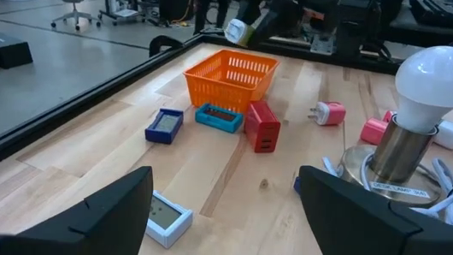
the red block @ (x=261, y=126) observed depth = 329 mm.
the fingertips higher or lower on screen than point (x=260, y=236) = Higher.
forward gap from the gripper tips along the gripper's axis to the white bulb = 136 mm.
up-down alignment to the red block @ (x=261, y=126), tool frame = 55 mm down.
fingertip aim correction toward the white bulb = 185 mm to the right / 16 mm up.
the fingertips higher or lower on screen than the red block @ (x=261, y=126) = Lower.
